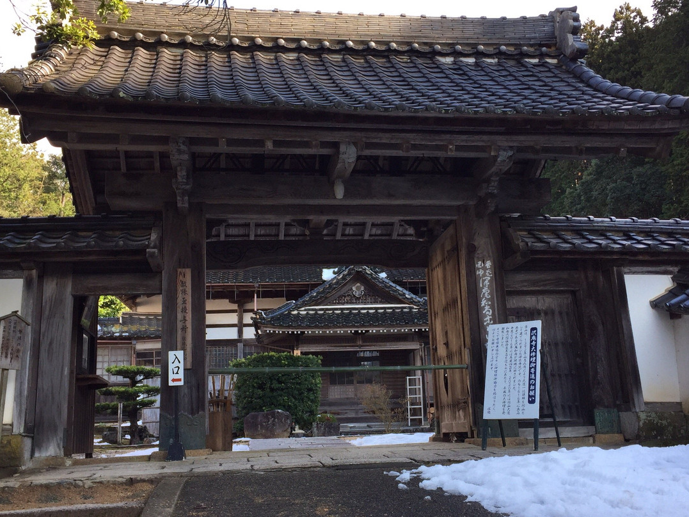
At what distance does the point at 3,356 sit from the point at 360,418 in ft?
53.8

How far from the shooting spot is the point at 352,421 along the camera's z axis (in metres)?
20.9

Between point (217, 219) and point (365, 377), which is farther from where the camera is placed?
point (365, 377)

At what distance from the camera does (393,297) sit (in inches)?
823

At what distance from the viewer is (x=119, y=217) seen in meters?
7.59

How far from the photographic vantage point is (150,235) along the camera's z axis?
286 inches

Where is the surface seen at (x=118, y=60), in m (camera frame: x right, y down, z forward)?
(-2.85, -2.50, 7.67)

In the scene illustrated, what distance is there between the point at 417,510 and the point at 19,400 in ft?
15.9

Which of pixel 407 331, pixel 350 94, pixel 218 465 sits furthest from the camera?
pixel 407 331

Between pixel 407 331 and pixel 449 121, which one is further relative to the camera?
pixel 407 331

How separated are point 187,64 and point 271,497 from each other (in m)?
5.48

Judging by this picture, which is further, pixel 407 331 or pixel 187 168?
pixel 407 331

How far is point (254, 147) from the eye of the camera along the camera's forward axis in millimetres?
6626

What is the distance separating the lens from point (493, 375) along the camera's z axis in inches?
275

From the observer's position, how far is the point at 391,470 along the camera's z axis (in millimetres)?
5336

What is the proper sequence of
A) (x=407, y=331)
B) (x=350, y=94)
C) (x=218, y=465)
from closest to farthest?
(x=218, y=465) < (x=350, y=94) < (x=407, y=331)

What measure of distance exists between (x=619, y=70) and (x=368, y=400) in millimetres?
15258

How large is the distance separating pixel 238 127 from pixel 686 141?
16471 millimetres

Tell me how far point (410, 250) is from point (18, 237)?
5705 mm

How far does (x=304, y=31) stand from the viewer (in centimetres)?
887

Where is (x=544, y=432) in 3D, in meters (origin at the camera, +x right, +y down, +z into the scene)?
(2.53, 2.21, 7.68)

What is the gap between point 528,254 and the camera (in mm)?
7550

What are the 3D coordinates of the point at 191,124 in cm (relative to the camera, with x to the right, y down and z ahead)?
(-159, -139, 632)
